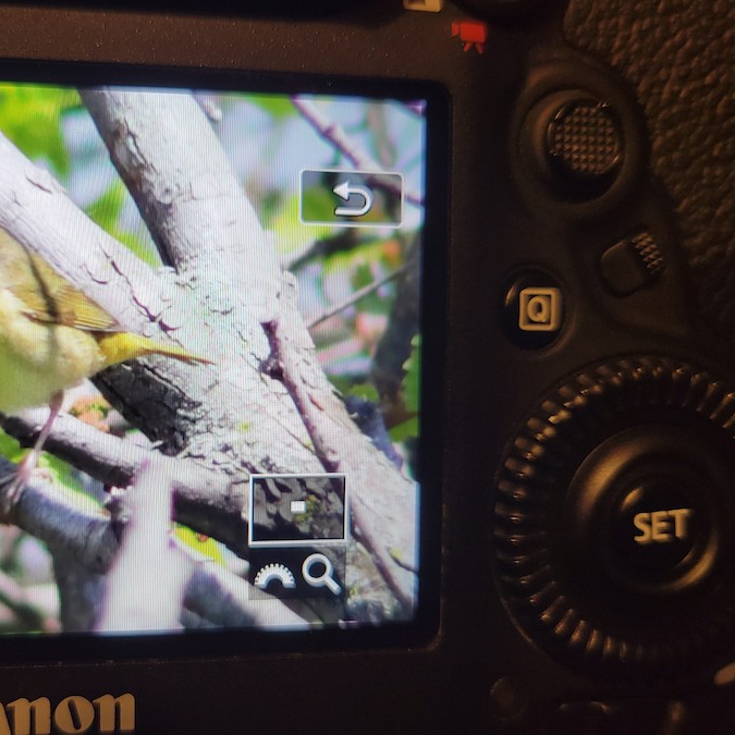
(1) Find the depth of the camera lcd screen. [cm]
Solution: 9.0
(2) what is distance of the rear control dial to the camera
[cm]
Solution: 9.0
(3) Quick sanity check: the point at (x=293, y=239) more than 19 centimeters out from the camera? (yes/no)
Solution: no
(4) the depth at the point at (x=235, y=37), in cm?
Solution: 8.8
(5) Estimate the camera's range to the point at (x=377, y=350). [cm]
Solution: 9.1
